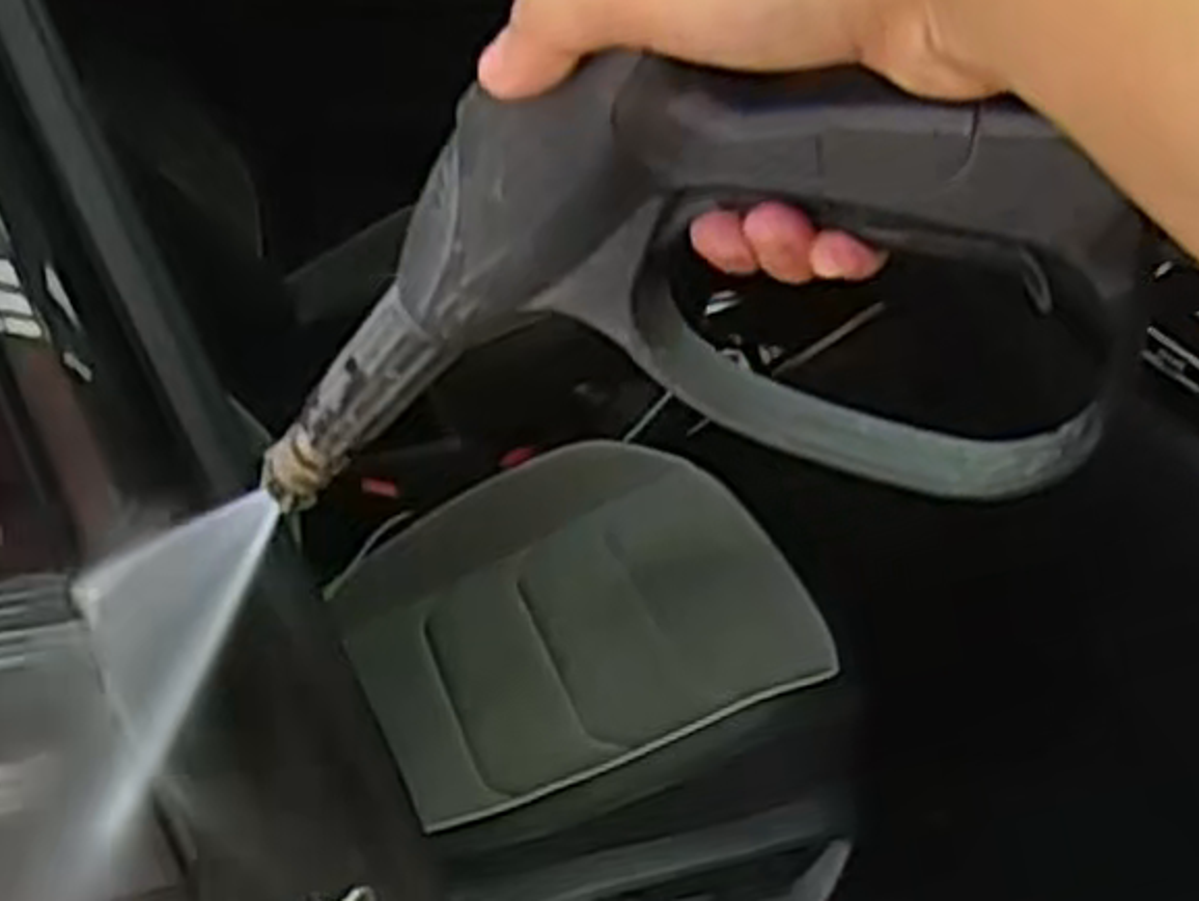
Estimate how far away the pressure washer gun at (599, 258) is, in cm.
44.4
